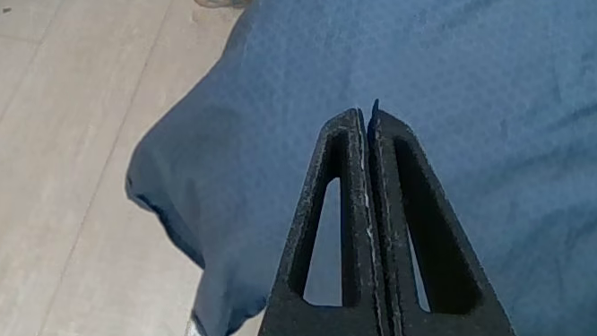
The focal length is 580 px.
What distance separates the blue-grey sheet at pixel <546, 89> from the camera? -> It's about 35.4 cm away.
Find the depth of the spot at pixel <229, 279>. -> About 43.8 cm.
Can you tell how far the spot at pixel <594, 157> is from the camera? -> It's 34.8 cm away.
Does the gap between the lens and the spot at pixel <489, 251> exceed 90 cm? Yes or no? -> No
